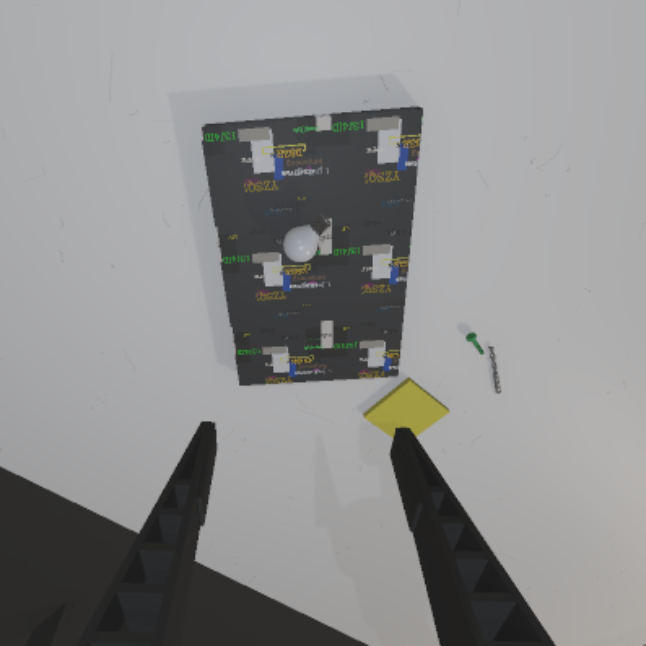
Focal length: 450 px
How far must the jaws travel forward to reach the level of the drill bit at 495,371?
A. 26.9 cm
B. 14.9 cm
A
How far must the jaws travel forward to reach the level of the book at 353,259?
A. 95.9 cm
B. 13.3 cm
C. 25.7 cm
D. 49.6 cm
C
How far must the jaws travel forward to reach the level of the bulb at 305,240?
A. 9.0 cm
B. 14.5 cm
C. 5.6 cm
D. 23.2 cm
D
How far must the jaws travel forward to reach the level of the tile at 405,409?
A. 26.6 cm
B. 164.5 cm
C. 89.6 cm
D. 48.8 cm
A
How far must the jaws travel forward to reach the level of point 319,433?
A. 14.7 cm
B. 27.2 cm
B
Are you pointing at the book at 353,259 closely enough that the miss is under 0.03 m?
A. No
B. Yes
A
